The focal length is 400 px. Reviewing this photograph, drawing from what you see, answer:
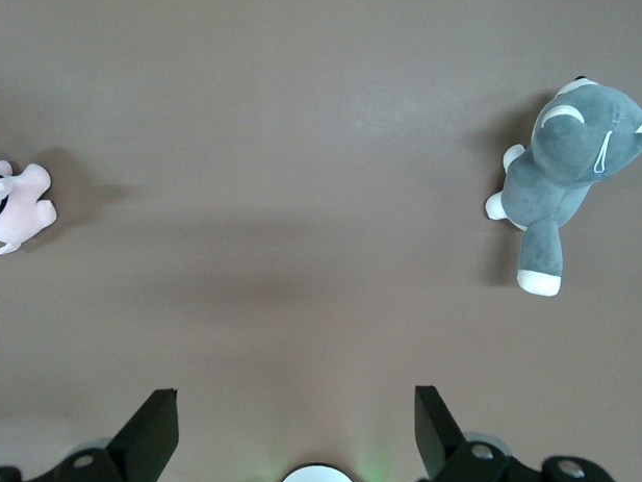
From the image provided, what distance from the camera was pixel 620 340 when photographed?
64.4cm

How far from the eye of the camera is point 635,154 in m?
0.455

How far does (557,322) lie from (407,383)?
0.859 ft

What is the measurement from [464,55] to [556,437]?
64.7cm

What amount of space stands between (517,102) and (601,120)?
158mm

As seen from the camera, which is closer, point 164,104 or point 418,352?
point 164,104

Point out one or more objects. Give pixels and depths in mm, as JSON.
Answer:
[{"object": "small plush", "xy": [18, 208], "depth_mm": 573}, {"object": "husky", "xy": [565, 172], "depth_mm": 475}]

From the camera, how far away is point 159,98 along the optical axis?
59.5 cm

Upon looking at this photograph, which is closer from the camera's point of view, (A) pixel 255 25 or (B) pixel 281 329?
(A) pixel 255 25

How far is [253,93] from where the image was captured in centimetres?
58.9

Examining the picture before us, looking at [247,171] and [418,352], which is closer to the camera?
[247,171]

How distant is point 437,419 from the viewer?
0.399 ft

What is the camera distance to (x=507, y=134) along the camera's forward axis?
1.924 ft

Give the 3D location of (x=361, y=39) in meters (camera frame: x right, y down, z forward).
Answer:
(0.057, -0.285, 0.568)

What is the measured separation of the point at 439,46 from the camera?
566mm

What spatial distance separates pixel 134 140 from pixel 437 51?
0.462 m

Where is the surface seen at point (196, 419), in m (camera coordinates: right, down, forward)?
(-0.220, 0.313, 0.701)

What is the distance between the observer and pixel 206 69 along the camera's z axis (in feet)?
1.917
